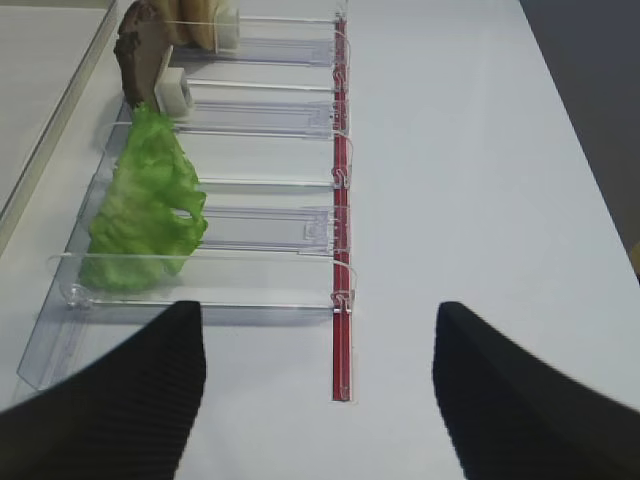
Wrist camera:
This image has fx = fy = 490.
Forward distance along the gripper's axis, fingertips to the red strip? Round it.
20 cm
Is the red strip leftward or rightward of the gripper?
right
How far left or right should I steer the arm to line up with the lettuce leaf? Round it.
left: 10 cm
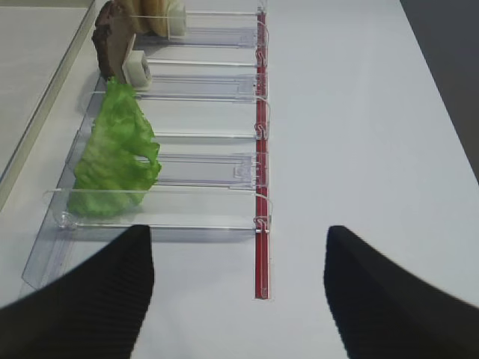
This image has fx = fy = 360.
Forward distance along the gripper's axis, fingertips to the lettuce? Round it.
17 cm
Is the lettuce leftward or rightward of the gripper?
left
How far left or right should I steer the arm to line up with the red strip? Round it.
right: 2 cm
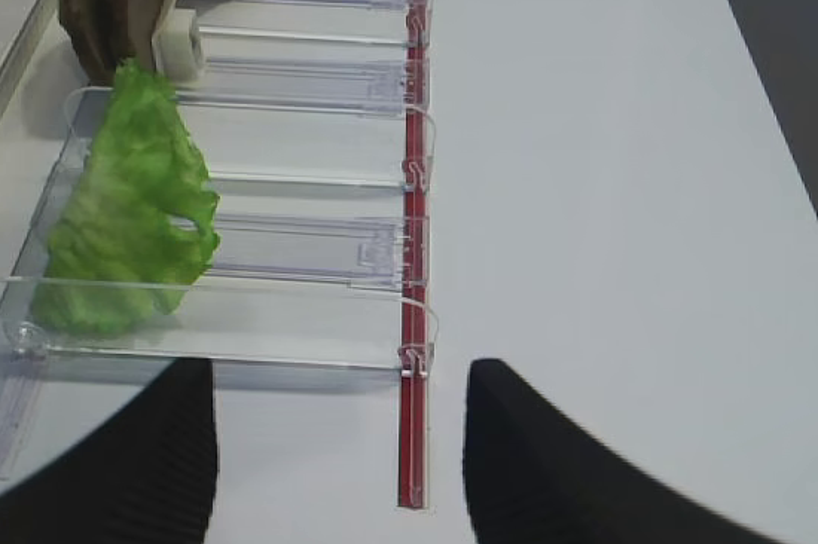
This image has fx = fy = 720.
Forward distance along the gripper's axis, fingertips to the red strip? Round it.
15 cm
Is the red strip leftward or rightward of the gripper?
right
How far left or right should I steer the arm to line up with the lettuce leaf? Round it.
left: 9 cm
